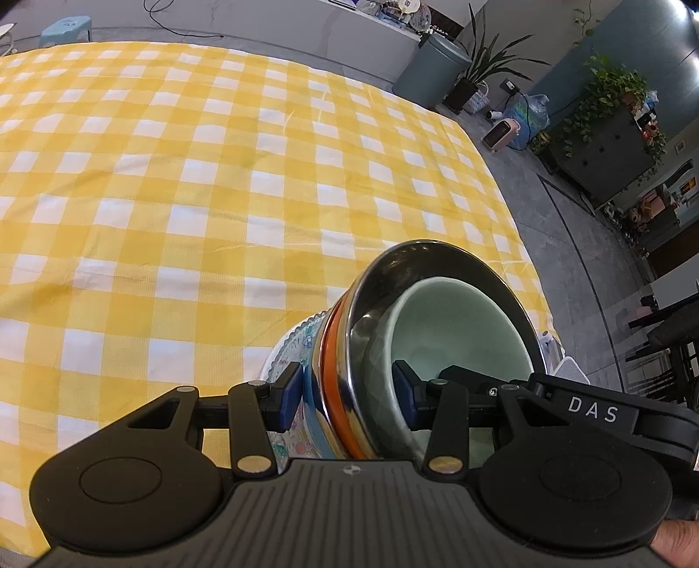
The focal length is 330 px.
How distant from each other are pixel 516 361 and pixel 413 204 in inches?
9.69

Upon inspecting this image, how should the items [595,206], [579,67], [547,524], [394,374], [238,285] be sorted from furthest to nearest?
[595,206] > [579,67] > [238,285] > [394,374] > [547,524]

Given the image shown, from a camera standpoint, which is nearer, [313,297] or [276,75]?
[313,297]

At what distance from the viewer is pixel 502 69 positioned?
141.1 cm

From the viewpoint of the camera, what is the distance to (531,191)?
174.8cm

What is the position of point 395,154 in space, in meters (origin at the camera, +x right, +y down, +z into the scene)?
(0.057, -0.177, 0.394)

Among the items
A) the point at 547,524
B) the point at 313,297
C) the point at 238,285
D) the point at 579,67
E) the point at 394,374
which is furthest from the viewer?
the point at 579,67

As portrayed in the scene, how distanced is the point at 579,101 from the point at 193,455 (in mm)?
2991

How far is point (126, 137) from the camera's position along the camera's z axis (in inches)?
8.92

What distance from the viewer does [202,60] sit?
32.2 centimetres

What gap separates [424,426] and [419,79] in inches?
65.68

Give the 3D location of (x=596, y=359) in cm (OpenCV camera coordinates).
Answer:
(126.1, 34.8, 130.6)

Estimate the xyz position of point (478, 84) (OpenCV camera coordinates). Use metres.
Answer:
(0.840, -1.367, 1.722)

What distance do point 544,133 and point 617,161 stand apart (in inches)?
34.25

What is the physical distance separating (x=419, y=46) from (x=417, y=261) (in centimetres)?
168.9

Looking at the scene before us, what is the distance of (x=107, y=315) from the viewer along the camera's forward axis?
0.556 ft

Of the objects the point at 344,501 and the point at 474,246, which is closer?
the point at 344,501

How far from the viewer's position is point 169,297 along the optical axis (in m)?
0.196

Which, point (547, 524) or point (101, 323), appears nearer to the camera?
point (547, 524)

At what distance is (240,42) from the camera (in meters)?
1.116

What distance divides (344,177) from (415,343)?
8.59 inches

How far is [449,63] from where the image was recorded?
1.204m

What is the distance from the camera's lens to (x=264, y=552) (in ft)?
0.121
